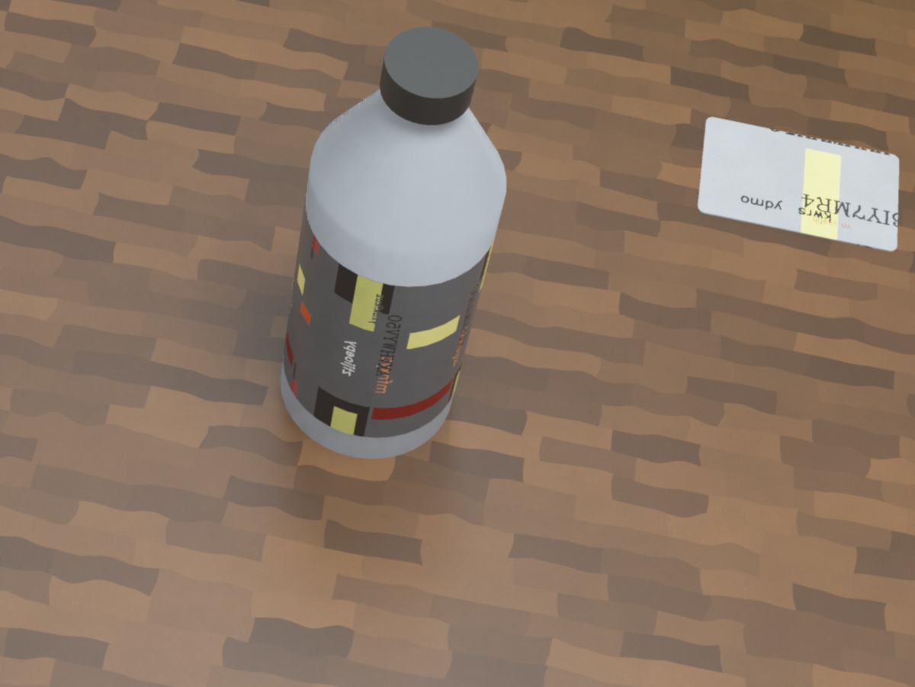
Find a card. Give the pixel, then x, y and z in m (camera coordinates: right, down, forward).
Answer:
(799,184), at (0.146, -0.068, 0.916)

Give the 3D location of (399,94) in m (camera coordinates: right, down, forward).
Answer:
(-0.018, -0.078, 0.672)

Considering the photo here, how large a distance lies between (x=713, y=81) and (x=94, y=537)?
1.152 feet

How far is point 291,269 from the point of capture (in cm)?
85.3

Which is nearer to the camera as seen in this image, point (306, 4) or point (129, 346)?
point (129, 346)

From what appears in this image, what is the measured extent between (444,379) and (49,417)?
0.148 m

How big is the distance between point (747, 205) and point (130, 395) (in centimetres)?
27.5

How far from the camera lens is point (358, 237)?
0.704 metres

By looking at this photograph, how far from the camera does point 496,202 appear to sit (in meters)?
0.716

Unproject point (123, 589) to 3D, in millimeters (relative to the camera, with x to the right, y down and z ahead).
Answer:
(-119, 87, 762)

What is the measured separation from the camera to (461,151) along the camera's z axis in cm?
69.5

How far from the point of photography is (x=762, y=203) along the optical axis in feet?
2.976

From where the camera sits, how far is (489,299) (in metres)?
0.859

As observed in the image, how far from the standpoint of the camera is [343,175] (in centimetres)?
70.2

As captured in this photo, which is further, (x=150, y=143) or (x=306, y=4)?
(x=306, y=4)

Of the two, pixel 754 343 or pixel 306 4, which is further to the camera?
pixel 306 4

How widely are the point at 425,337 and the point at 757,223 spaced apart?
0.695 ft

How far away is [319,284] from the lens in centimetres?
73.8
